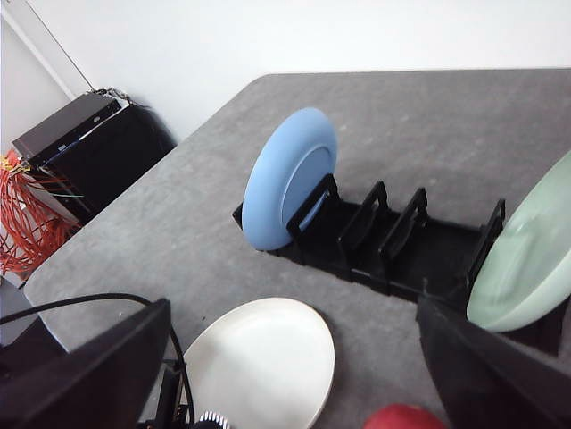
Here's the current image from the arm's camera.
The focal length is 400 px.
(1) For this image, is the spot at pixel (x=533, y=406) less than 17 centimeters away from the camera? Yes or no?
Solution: yes
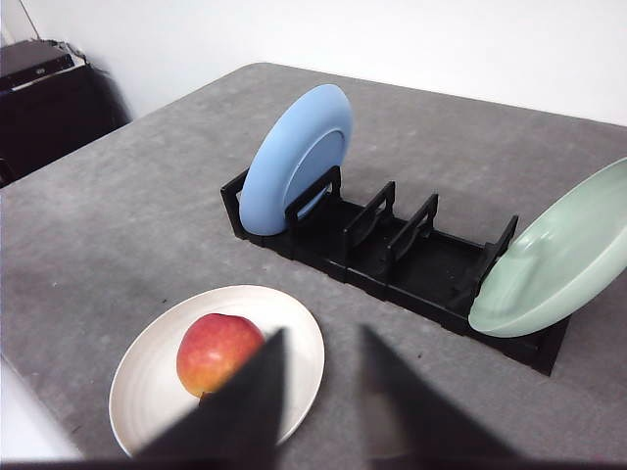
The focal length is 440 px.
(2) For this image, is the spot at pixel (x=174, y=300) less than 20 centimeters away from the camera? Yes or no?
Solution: no
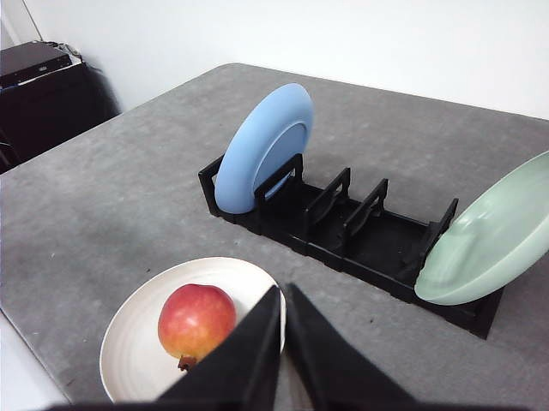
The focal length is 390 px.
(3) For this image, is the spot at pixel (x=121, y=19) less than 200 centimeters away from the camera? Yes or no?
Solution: yes
